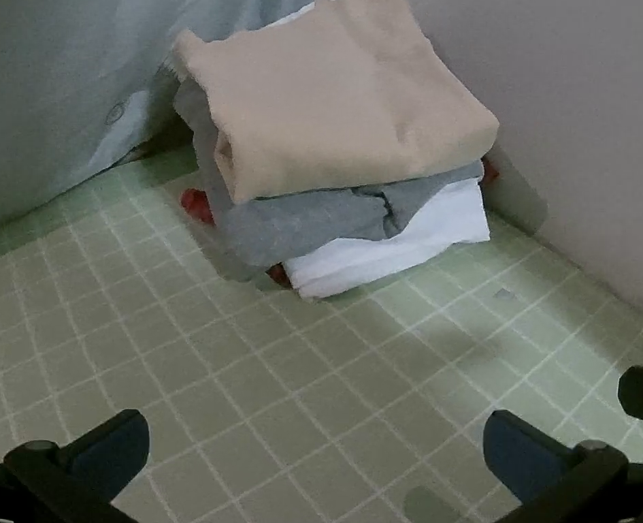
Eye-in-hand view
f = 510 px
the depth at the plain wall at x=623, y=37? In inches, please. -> I'd estimate 12.8 inches.
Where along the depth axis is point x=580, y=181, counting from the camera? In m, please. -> Looks like 0.416 metres.
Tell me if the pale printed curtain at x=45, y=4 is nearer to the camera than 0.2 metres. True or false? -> False.
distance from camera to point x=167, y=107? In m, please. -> 0.515 metres.
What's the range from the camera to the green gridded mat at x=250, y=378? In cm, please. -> Depth: 31.6 centimetres.
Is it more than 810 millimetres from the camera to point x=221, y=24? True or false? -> False.
